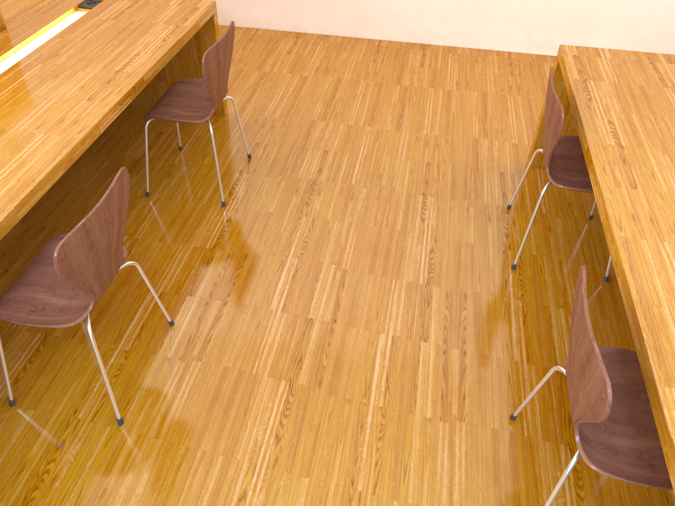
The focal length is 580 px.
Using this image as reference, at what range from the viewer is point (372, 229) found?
253 cm

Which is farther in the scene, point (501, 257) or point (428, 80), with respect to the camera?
point (428, 80)

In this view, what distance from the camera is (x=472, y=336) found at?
2.09 m

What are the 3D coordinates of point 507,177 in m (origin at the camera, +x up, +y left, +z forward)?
(0.37, -0.83, 2.85)

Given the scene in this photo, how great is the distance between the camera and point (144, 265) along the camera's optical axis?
232cm

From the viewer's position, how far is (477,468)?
1711 millimetres

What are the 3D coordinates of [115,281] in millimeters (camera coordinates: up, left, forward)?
(-108, 855, 2253)

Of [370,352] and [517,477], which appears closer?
[517,477]

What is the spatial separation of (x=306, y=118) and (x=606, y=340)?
1.93 m

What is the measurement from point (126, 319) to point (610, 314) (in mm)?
1784

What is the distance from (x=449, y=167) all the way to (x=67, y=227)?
1782 mm

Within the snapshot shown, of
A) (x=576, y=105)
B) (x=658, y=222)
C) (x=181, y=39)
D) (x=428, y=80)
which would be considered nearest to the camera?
(x=658, y=222)

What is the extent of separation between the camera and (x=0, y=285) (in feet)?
7.28

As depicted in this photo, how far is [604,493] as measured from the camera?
1.66 meters

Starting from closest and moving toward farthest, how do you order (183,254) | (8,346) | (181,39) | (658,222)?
(658,222) → (8,346) → (183,254) → (181,39)

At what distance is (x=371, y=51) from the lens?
395 centimetres

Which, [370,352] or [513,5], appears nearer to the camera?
[370,352]

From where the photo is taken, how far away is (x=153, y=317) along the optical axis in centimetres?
212

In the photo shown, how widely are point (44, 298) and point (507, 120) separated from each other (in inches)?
101

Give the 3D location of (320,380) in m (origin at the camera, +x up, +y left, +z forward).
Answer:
(-0.42, 0.06, 1.93)

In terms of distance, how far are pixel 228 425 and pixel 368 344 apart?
0.55m

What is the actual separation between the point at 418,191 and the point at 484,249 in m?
0.47

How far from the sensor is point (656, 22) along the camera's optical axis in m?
3.74
